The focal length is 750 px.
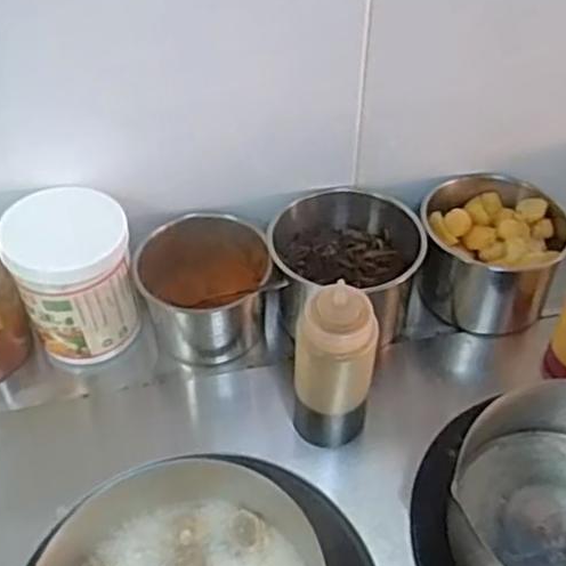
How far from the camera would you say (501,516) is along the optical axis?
2.183 feet

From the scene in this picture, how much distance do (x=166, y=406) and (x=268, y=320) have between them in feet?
0.541

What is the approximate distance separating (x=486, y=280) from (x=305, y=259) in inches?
7.86

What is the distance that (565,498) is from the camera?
0.677 meters

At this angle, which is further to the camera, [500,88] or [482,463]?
[500,88]

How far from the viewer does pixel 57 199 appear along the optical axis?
0.722m

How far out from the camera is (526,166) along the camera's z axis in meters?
0.938

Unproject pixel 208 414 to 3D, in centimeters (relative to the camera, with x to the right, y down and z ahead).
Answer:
(-8.4, 14.9, 87.5)

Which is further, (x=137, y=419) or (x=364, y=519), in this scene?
(x=137, y=419)

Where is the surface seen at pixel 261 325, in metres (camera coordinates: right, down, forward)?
(-0.022, 0.046, 0.823)

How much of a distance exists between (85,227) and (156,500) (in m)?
0.256

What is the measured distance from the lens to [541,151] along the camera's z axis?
3.034 feet

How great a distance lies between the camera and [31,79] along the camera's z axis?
3.749 ft

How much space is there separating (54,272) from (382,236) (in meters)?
0.356

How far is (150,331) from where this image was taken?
841 mm

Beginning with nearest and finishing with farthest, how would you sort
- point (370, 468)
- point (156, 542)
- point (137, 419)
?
point (156, 542)
point (370, 468)
point (137, 419)

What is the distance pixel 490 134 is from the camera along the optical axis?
0.932 m

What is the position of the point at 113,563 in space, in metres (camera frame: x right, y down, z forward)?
(-0.134, 0.223, 0.627)

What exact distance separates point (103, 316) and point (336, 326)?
10.12 inches

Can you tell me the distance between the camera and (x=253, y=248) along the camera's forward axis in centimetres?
81.8

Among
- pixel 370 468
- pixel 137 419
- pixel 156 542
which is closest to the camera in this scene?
pixel 156 542

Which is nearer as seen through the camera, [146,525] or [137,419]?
[146,525]

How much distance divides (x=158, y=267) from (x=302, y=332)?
0.248 metres
